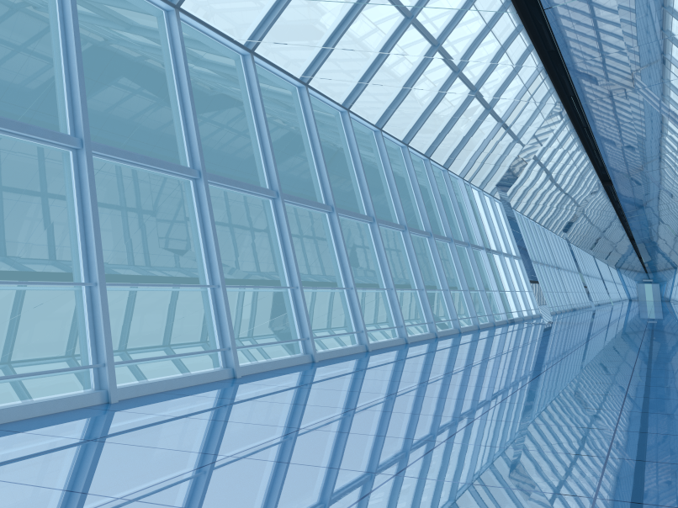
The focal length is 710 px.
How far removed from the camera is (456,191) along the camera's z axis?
38601mm

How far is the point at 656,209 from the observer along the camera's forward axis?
2530 centimetres

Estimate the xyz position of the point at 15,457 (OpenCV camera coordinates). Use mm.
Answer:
(-1809, 1085, 4508)

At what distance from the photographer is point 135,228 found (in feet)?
148

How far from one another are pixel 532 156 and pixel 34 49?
46020 millimetres

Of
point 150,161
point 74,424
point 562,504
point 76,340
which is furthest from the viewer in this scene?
point 76,340

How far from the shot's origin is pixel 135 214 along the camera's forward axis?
149 ft

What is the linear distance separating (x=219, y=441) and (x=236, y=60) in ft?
135

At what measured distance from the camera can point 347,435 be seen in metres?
5.28

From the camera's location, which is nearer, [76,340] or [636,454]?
[636,454]

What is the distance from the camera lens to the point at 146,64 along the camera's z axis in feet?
155

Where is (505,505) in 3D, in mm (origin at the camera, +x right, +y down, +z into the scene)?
(768, 1106, 3688)

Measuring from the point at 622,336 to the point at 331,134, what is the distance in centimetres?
2229

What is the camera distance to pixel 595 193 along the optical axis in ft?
66.7

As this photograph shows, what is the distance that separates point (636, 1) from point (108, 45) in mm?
48123

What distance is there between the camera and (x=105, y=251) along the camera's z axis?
46377 mm

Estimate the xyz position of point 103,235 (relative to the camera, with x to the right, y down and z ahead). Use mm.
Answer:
(-14849, -1267, 46679)

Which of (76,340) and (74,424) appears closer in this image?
(74,424)

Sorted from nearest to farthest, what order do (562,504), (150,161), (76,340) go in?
(562,504) < (150,161) < (76,340)

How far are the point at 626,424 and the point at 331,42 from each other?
5.76 m

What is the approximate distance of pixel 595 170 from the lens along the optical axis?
16017 millimetres

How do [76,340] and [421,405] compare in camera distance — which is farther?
[76,340]

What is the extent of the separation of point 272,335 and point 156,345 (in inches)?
396
